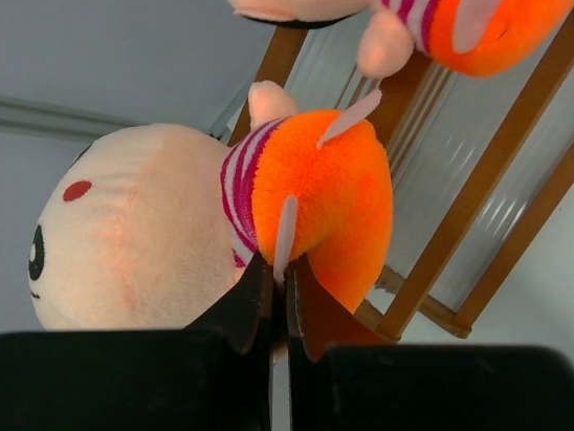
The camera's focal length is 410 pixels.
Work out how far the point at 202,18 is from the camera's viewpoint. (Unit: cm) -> 51.4
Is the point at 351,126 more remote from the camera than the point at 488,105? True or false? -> false
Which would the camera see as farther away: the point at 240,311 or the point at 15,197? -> point at 15,197
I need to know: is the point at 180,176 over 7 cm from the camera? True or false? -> true
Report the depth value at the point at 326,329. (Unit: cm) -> 7.9
